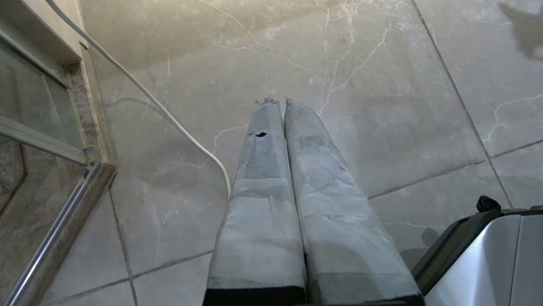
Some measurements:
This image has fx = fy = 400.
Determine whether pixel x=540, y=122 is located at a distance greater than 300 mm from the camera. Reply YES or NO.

YES

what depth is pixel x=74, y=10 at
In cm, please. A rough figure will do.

63

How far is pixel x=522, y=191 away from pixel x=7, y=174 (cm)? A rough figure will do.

78

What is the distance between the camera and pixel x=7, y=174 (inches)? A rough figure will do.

22

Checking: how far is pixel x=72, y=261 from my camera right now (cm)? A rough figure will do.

57

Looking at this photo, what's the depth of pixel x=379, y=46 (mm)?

660

